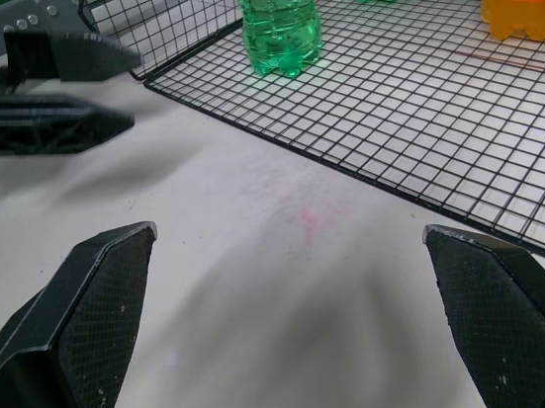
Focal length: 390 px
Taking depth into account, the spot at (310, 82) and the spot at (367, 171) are 11.1 centimetres apart.
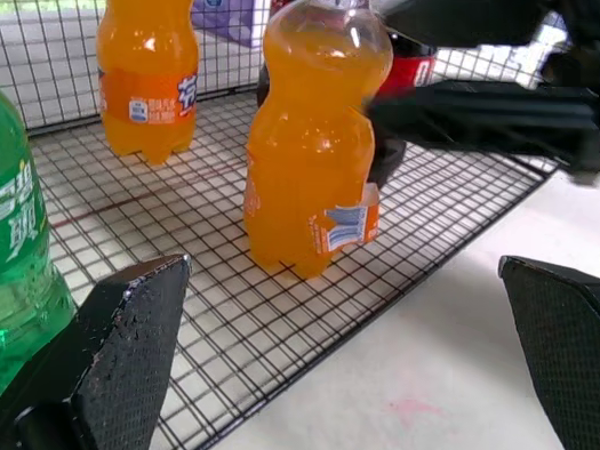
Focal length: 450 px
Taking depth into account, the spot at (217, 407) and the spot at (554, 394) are 13.9 centimetres apart.
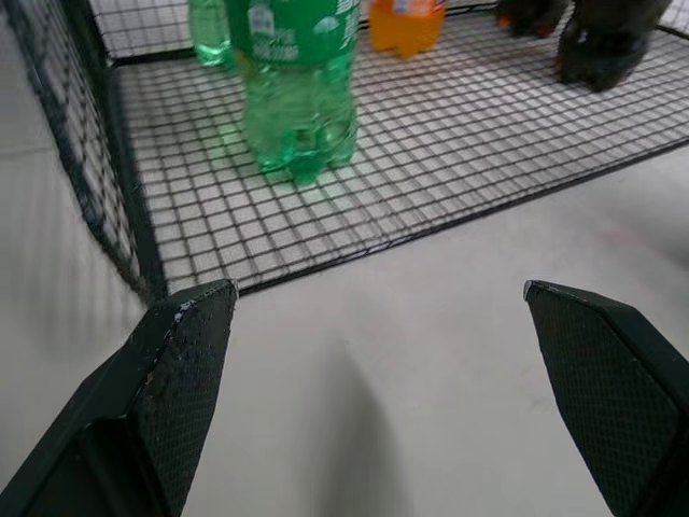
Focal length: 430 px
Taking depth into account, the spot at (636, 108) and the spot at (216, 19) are 30.7 centimetres apart.
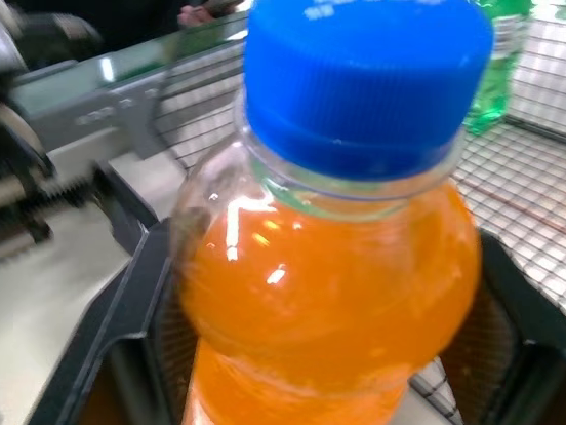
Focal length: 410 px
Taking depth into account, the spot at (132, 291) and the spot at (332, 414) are 4.6 centimetres apart.
